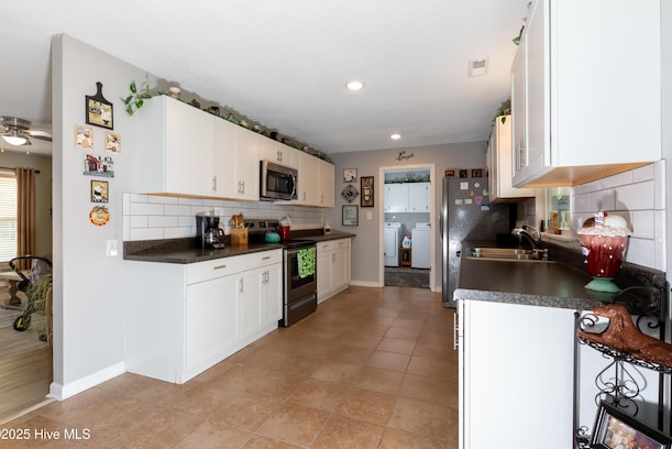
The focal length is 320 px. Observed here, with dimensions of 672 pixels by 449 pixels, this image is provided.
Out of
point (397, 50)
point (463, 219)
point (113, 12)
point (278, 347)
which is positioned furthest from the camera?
point (463, 219)

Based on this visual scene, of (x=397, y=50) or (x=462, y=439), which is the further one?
(x=397, y=50)

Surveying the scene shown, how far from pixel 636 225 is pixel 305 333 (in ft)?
8.98

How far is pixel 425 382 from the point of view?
2.28 meters

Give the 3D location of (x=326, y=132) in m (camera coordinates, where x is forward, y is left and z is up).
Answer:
(4.34, 0.13, 1.24)

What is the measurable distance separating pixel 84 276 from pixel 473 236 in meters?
3.87

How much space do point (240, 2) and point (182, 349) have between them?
86.9 inches

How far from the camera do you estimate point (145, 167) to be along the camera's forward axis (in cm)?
249

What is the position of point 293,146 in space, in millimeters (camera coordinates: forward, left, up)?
(4261, 564, 1029)

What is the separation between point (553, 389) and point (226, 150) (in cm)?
292

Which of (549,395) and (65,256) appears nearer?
(549,395)

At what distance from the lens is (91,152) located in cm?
222

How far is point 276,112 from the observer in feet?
11.7

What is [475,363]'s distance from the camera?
1.24m

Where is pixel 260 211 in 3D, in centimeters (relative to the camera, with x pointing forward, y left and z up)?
(409, 96, 16)

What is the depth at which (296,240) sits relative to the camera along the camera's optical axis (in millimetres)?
4170

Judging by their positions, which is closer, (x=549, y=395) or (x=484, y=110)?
(x=549, y=395)

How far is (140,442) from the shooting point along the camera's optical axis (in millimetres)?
1692

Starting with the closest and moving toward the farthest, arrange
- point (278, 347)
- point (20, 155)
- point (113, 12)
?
1. point (113, 12)
2. point (278, 347)
3. point (20, 155)

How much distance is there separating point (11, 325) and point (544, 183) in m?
5.16

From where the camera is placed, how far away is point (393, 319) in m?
3.67

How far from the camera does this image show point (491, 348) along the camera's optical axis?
48.4 inches

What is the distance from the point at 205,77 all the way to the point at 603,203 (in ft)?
9.26
